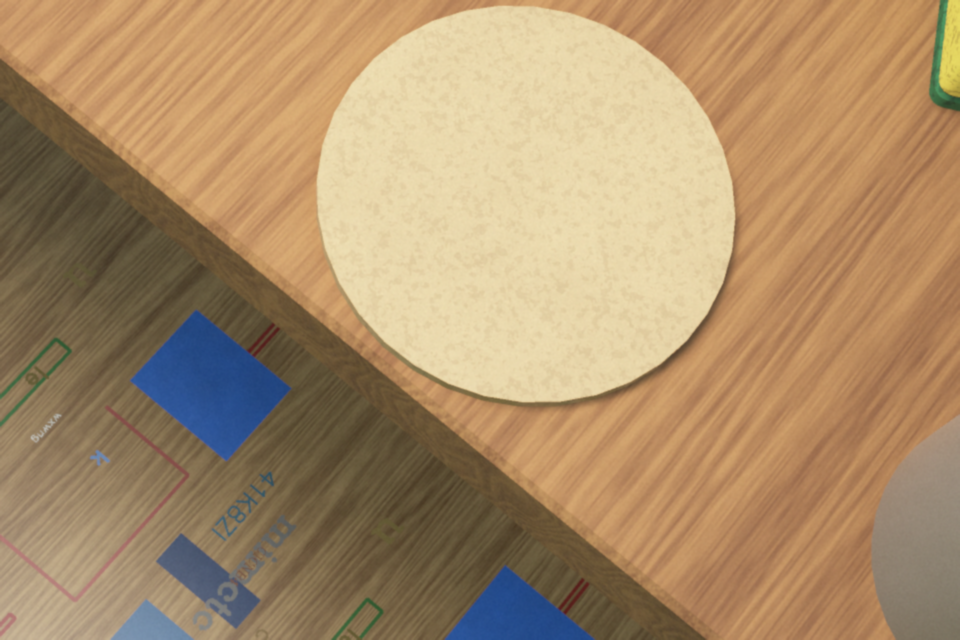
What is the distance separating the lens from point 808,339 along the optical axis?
0.465 meters

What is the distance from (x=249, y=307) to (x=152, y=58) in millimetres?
742

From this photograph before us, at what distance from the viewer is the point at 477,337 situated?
45.0 cm

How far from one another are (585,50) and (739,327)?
0.074 metres

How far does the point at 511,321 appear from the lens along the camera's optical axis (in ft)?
1.483

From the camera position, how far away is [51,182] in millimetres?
1207

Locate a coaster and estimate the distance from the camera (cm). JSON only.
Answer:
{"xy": [524, 206], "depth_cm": 46.1}

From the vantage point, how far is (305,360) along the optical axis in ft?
3.924

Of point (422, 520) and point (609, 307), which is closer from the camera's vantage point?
point (609, 307)

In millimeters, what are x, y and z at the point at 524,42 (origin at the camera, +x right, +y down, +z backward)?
(10, -65, -473)

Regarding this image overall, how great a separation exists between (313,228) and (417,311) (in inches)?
1.21

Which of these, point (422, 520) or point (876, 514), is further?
point (422, 520)

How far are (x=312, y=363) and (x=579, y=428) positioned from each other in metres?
0.755

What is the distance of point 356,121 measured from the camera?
1.513 feet

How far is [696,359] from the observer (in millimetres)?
460

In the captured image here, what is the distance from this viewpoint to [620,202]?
1.524ft

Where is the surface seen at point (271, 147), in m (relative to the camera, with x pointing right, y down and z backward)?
(-0.047, -0.039, -0.461)
